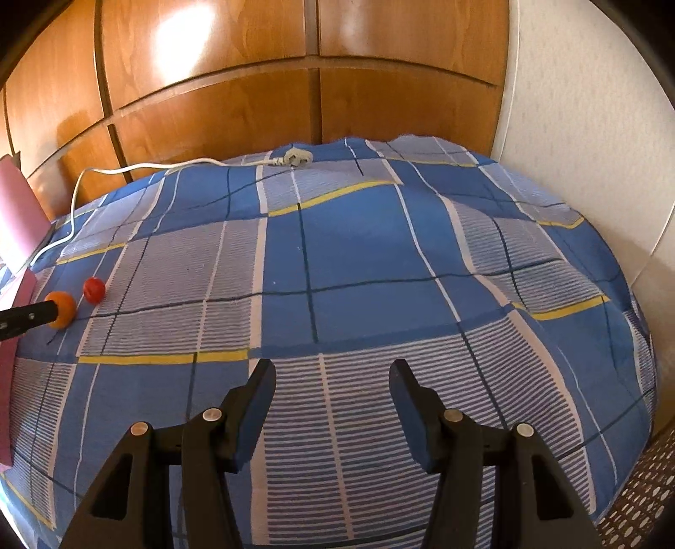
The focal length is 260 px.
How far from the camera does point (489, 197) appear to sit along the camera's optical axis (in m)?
0.279

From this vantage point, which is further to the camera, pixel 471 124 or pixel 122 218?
pixel 471 124

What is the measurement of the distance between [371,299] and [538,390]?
0.122 meters

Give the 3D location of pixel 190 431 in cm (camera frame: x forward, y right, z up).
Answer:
(6.2, -4.3, -4.1)

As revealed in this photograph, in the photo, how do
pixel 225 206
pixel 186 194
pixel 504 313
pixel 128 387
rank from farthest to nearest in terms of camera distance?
pixel 186 194
pixel 225 206
pixel 504 313
pixel 128 387

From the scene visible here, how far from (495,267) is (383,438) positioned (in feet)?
0.540

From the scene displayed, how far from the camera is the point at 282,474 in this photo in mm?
98

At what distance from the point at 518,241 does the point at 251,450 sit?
23.3 centimetres

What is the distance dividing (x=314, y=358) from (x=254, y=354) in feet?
0.115

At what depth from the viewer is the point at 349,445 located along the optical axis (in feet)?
0.359

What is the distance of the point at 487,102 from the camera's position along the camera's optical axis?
34.5cm

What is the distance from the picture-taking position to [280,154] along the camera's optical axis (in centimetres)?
35.9

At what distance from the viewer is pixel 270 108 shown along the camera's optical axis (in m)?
0.338

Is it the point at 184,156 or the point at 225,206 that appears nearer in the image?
the point at 225,206

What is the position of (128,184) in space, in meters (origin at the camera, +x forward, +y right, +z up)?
(0.336, -0.376, 0.204)

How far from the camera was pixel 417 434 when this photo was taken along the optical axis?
0.236ft

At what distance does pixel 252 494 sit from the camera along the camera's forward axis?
90 millimetres

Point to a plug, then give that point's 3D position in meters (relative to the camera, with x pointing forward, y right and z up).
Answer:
[295,158], at (0.300, -0.046, 0.175)
